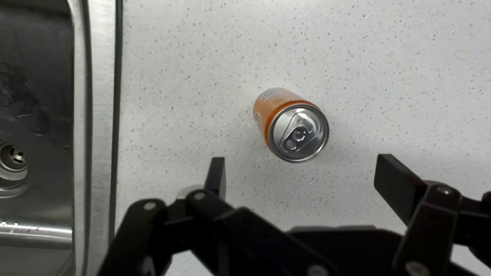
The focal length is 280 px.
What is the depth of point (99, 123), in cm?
32.2
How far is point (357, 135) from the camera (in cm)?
35.4
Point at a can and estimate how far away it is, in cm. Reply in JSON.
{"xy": [290, 120], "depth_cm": 23.4}
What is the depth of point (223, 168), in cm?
14.4
